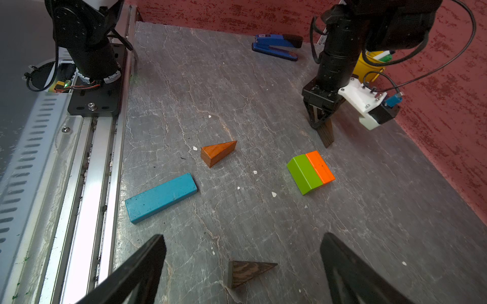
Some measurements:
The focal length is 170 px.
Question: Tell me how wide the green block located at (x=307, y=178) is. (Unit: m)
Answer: Looks like 0.040 m.

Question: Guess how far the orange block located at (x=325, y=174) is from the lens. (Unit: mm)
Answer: Somewhere near 307 mm.

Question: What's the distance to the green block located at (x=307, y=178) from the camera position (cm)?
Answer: 29.4 cm.

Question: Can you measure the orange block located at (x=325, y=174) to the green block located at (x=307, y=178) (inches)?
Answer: About 1.6 in apart.

